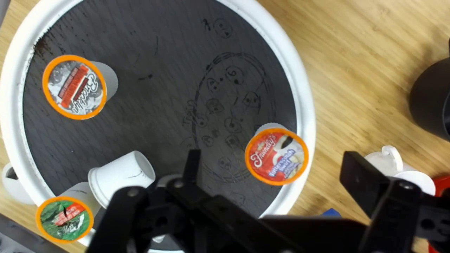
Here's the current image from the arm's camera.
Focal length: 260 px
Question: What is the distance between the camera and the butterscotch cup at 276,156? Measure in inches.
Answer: 8.1 inches.

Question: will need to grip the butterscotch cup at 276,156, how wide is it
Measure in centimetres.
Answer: 5.0 centimetres.

